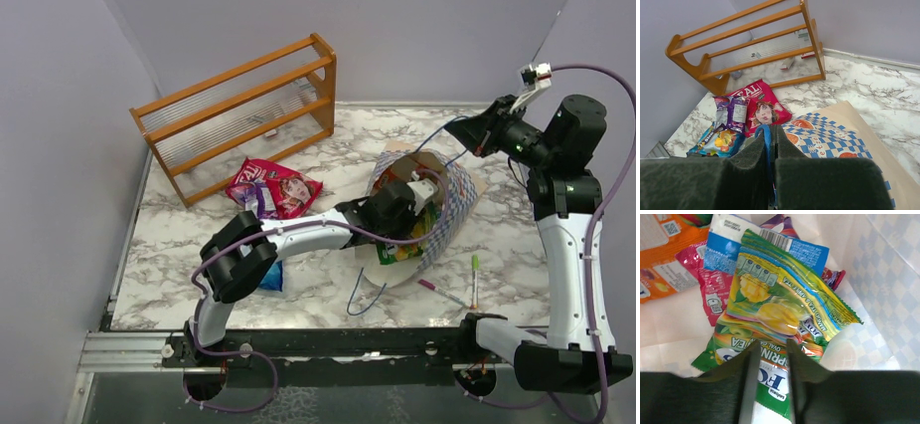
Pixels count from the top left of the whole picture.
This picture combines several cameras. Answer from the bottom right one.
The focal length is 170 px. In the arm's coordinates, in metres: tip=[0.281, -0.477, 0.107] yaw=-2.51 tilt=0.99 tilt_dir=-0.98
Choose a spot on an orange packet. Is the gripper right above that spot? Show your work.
Orange packet: pixel (666, 271)
Going straight down, the gripper lands at: (772, 342)
Offset right in the picture ~ -0.118 m
Offset up in the picture ~ 0.079 m
Picture right, in the arm's axes = (cos(yaw), sin(yaw)) = (cos(-2.51), sin(-2.51)) = (-0.807, -0.590)
Picture up, in the arm's axes = (-sin(yaw), cos(yaw)) = (0.590, -0.807)
Move = offset right * picture right + offset up * picture up = -0.118 * (-0.807, -0.590) + 0.079 * (0.590, -0.807) = (0.142, 0.006) m
New position = tip + move = (0.281, -0.477) + (0.142, 0.006) = (0.423, -0.471) m
Length of the move = sqrt(0.142**2 + 0.006**2) = 0.142 m
Lined up (within 0.02 m)? 0.142 >= 0.02, so no
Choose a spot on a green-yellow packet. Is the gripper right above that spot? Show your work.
Green-yellow packet: pixel (784, 297)
Going straight down, the gripper lands at: (772, 342)
Offset right in the picture ~ 0.012 m
Offset up in the picture ~ 0.045 m
Picture right, in the arm's axes = (cos(yaw), sin(yaw)) = (cos(-2.51), sin(-2.51)) = (-0.807, -0.590)
Picture up, in the arm's axes = (-sin(yaw), cos(yaw)) = (0.590, -0.807)
Move = offset right * picture right + offset up * picture up = 0.012 * (-0.807, -0.590) + 0.045 * (0.590, -0.807) = (0.017, -0.043) m
New position = tip + move = (0.281, -0.477) + (0.017, -0.043) = (0.298, -0.520) m
Length of the move = sqrt(0.017**2 + (-0.043)**2) = 0.046 m
Lined up (within 0.02 m)? 0.046 >= 0.02, so no
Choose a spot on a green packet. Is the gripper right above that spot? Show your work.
Green packet: pixel (771, 389)
Going straight down, the gripper lands at: (772, 342)
Offset right in the picture ~ 0.000 m
Offset up in the picture ~ -0.056 m
Picture right, in the arm's axes = (cos(yaw), sin(yaw)) = (cos(-2.51), sin(-2.51)) = (-0.807, -0.590)
Picture up, in the arm's axes = (-sin(yaw), cos(yaw)) = (0.590, -0.807)
Move = offset right * picture right + offset up * picture up = 0.000 * (-0.807, -0.590) + (-0.056) * (0.590, -0.807) = (-0.033, 0.045) m
New position = tip + move = (0.281, -0.477) + (-0.033, 0.045) = (0.248, -0.432) m
Length of the move = sqrt((-0.033)**2 + 0.045**2) = 0.056 m
Lined up (within 0.02 m)? 0.056 >= 0.02, so no
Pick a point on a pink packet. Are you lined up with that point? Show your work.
Pink packet: pixel (712, 294)
Going straight down, the gripper lands at: (772, 342)
Offset right in the picture ~ -0.071 m
Offset up in the picture ~ 0.057 m
Picture right, in the arm's axes = (cos(yaw), sin(yaw)) = (cos(-2.51), sin(-2.51)) = (-0.807, -0.590)
Picture up, in the arm's axes = (-sin(yaw), cos(yaw)) = (0.590, -0.807)
Move = offset right * picture right + offset up * picture up = -0.071 * (-0.807, -0.590) + 0.057 * (0.590, -0.807) = (0.091, -0.004) m
New position = tip + move = (0.281, -0.477) + (0.091, -0.004) = (0.372, -0.481) m
Length of the move = sqrt(0.091**2 + (-0.004)**2) = 0.091 m
Lined up (within 0.02 m)? 0.091 >= 0.02, so no
